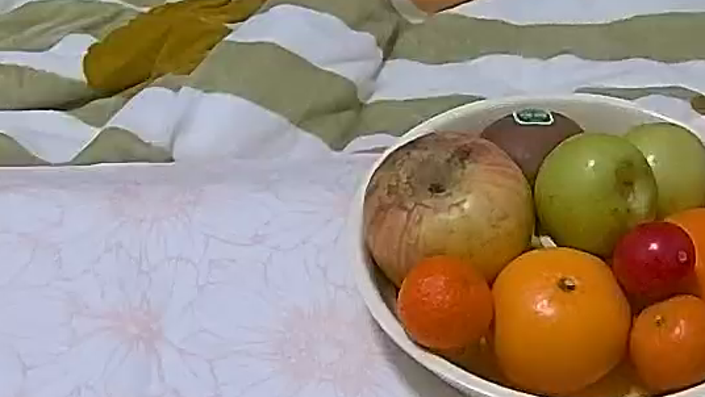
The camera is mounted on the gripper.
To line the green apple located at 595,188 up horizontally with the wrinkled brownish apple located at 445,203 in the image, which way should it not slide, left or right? right
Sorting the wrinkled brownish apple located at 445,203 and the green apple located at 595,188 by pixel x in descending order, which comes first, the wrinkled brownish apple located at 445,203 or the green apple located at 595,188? the green apple
